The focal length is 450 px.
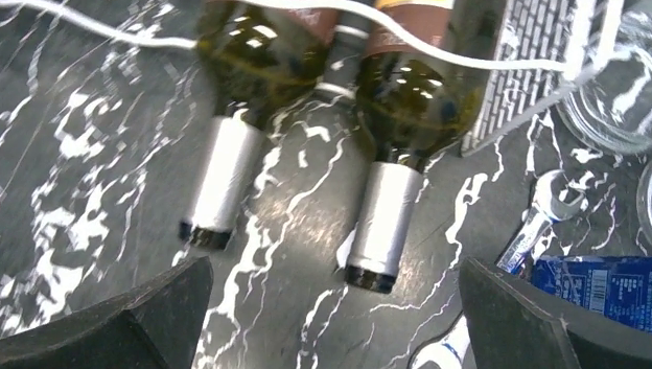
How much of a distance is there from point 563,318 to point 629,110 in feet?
0.904

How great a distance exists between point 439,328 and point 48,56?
304 mm

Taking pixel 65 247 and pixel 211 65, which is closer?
pixel 211 65

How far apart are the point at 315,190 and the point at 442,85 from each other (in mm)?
105

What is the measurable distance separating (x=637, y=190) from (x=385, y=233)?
0.199m

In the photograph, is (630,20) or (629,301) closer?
(629,301)

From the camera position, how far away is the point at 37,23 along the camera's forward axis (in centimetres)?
29.9

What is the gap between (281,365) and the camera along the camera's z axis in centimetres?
27.6

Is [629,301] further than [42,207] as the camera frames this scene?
No

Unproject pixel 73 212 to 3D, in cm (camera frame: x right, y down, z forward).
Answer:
(-15.6, 1.8, 28.2)

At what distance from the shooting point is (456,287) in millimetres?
290

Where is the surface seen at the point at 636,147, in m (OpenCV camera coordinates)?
(0.213, -0.025, 0.303)

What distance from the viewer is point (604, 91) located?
0.980 feet

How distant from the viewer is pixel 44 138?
0.945 feet

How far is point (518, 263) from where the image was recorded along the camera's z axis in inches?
11.44

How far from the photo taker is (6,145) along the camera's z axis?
286 mm

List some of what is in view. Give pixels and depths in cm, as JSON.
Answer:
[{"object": "wine bottle", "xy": [399, 108], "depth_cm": 23.8}]

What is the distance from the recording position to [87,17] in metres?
0.301
